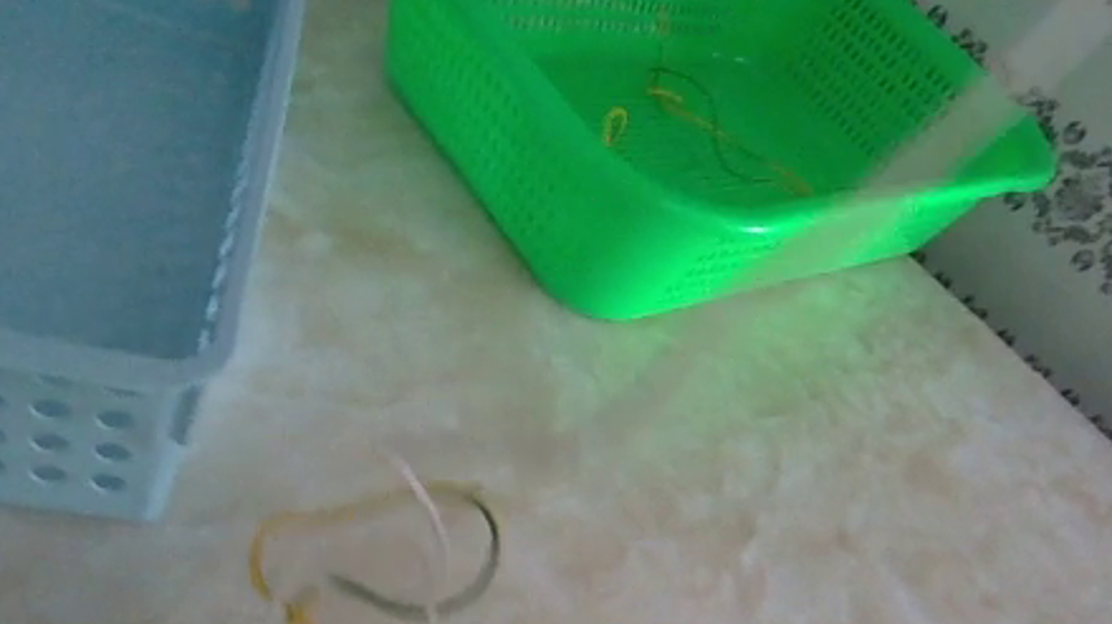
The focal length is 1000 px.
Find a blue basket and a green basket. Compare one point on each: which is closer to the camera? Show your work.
Blue basket: pixel (79, 44), depth ≈ 40.7 cm
Green basket: pixel (658, 72), depth ≈ 62.1 cm
Compare the depths: 40.7 < 62.1
Closer: blue basket
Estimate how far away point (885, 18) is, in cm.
64.4
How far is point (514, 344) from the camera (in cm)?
41.8
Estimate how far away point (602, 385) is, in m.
0.428
